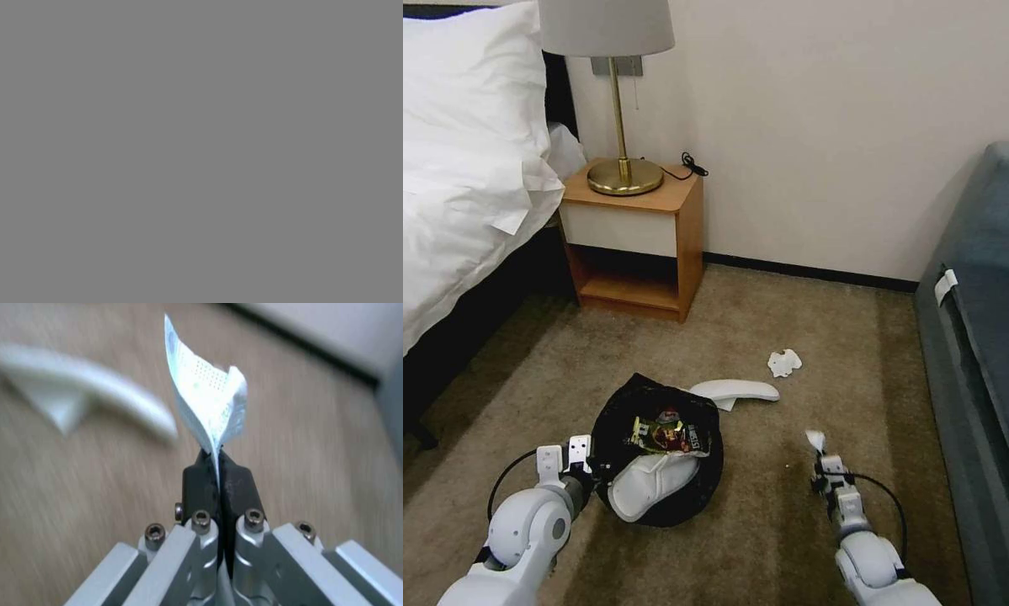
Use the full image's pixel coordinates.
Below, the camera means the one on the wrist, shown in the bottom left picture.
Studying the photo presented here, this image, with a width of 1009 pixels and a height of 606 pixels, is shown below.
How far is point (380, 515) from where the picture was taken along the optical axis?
386 millimetres

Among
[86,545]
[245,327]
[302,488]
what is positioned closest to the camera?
[86,545]

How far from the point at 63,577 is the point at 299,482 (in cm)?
33.1

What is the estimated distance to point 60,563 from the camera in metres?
0.194

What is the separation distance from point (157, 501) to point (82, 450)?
10.5cm

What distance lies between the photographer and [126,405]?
1.027 ft

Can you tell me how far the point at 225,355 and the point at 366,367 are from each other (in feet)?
1.720

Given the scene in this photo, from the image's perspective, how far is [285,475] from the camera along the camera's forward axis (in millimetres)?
370

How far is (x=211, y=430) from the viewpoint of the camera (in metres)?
0.125

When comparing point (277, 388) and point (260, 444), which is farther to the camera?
point (277, 388)

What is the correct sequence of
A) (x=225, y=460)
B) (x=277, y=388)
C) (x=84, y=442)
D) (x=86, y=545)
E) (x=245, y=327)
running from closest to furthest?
(x=225, y=460)
(x=86, y=545)
(x=84, y=442)
(x=277, y=388)
(x=245, y=327)

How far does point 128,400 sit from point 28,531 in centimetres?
16.4

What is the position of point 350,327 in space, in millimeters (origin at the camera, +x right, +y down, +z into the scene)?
(472, -302, 753)

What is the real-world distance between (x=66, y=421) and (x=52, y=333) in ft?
0.640

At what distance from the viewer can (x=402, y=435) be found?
538 millimetres

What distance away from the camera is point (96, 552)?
0.687ft

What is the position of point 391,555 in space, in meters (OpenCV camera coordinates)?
(0.273, 0.108, 0.338)

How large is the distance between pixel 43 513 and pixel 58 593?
0.213 ft

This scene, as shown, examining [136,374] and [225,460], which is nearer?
[225,460]

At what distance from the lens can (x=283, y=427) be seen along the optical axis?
0.459 m

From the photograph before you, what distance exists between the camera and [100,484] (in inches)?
10.03

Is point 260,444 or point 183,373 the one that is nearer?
point 183,373

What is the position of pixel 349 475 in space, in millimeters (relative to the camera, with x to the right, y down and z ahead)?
(270, 29, 430)
